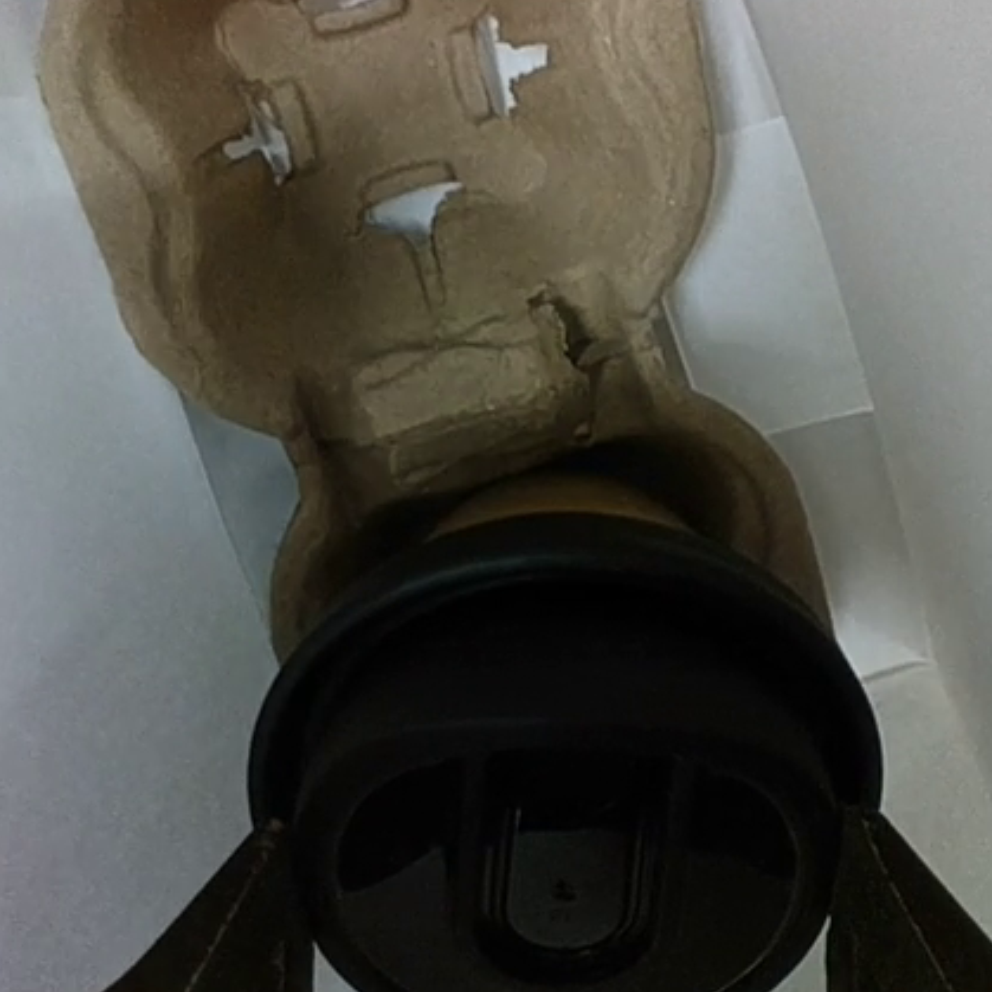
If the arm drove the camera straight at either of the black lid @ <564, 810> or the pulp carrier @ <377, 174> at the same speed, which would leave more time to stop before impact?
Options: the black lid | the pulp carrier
the pulp carrier
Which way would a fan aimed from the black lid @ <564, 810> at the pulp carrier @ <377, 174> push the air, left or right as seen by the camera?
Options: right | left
left
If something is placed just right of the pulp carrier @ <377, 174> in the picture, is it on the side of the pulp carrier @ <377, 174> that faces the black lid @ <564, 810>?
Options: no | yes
yes
